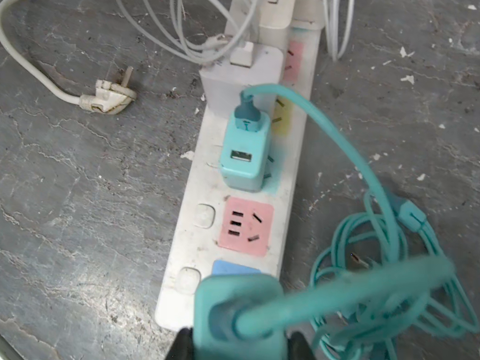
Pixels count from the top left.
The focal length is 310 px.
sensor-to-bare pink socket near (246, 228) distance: 9 inches
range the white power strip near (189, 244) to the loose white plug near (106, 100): 5 inches
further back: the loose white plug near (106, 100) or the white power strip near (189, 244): the loose white plug
